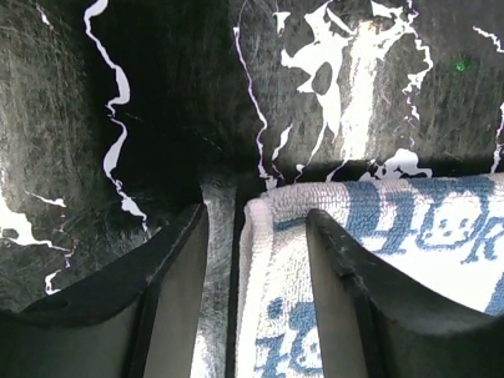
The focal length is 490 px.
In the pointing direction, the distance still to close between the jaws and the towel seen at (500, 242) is 0.011 m.
